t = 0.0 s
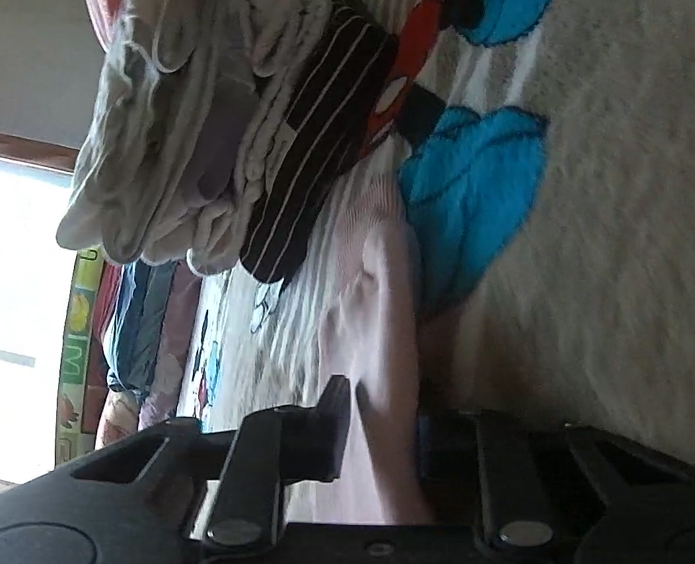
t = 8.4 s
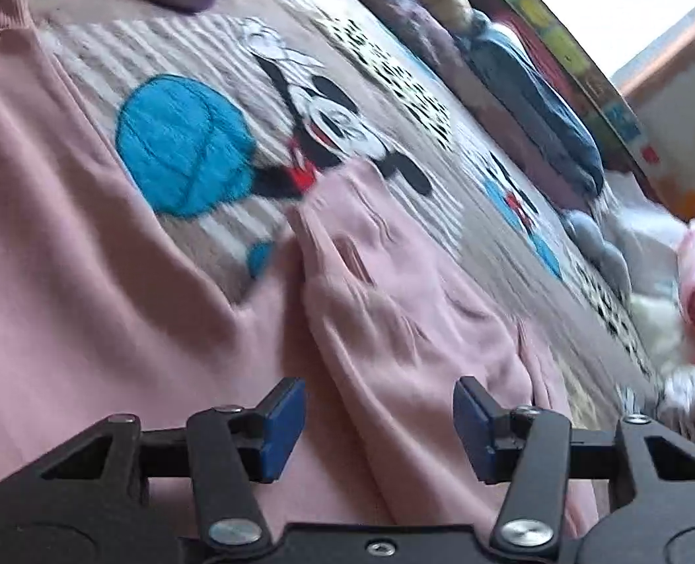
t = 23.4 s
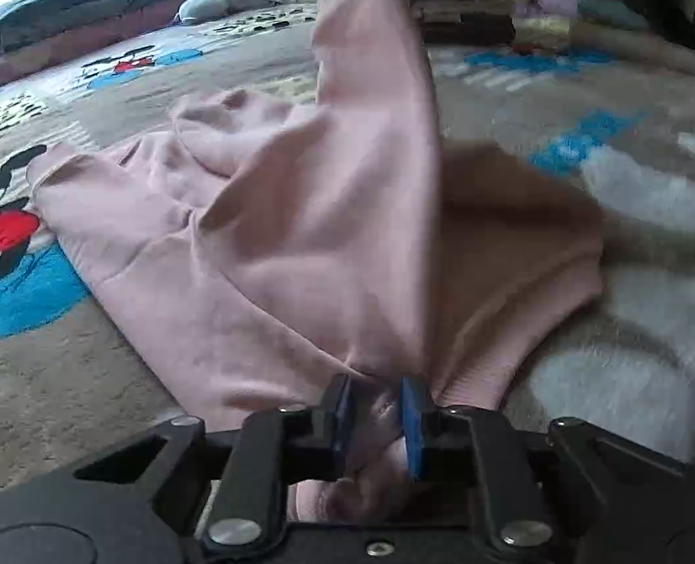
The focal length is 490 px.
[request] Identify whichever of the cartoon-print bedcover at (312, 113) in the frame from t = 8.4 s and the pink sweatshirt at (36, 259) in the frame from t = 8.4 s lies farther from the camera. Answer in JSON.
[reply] {"estimate": "cartoon-print bedcover"}
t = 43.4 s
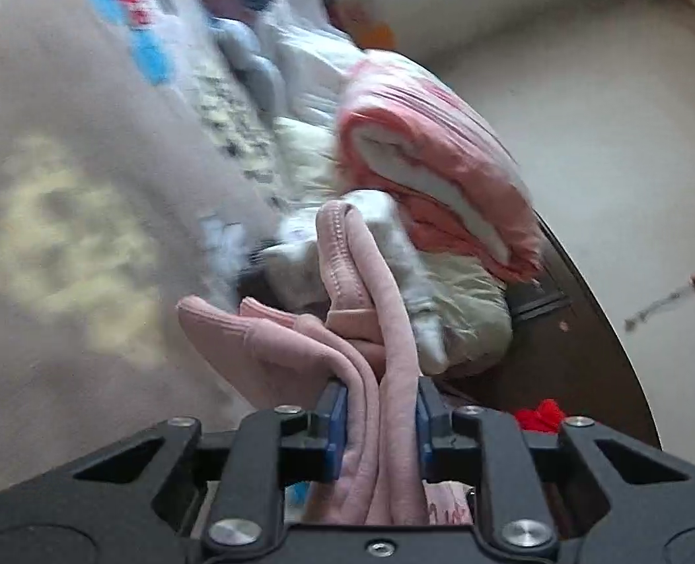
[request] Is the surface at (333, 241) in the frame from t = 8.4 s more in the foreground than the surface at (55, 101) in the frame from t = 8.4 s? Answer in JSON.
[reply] {"estimate": false}
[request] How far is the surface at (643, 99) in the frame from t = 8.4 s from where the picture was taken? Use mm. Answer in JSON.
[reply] {"estimate_mm": 1474}
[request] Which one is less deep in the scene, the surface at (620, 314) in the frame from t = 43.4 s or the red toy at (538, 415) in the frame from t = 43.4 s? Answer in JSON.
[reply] {"estimate": "red toy at (538, 415) in the frame from t = 43.4 s"}
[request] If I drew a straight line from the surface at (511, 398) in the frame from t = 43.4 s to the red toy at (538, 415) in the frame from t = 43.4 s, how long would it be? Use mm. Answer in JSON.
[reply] {"estimate_mm": 565}
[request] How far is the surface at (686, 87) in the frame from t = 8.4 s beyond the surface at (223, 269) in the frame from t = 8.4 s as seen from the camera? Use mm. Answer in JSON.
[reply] {"estimate_mm": 1209}
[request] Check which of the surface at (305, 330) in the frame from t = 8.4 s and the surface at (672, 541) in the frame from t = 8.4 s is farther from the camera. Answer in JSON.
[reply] {"estimate": "surface at (305, 330) in the frame from t = 8.4 s"}
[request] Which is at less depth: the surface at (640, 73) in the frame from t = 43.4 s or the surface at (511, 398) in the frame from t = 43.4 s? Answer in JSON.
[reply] {"estimate": "surface at (511, 398) in the frame from t = 43.4 s"}
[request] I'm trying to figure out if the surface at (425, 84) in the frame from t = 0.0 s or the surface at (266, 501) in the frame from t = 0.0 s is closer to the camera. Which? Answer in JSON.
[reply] {"estimate": "surface at (266, 501) in the frame from t = 0.0 s"}
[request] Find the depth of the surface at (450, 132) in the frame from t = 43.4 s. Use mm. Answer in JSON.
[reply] {"estimate_mm": 982}
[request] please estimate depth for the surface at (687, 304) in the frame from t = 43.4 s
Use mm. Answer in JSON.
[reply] {"estimate_mm": 1145}
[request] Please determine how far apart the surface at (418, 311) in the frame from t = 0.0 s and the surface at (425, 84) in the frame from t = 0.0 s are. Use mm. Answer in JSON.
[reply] {"estimate_mm": 94}
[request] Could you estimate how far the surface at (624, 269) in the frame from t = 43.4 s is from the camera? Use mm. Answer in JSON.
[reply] {"estimate_mm": 1254}
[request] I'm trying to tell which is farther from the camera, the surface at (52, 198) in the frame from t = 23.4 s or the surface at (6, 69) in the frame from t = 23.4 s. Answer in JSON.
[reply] {"estimate": "surface at (6, 69) in the frame from t = 23.4 s"}
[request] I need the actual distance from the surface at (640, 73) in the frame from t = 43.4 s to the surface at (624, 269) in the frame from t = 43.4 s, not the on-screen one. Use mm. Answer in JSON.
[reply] {"estimate_mm": 877}
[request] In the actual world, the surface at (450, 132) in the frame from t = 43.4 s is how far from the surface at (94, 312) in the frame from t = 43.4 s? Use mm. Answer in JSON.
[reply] {"estimate_mm": 866}
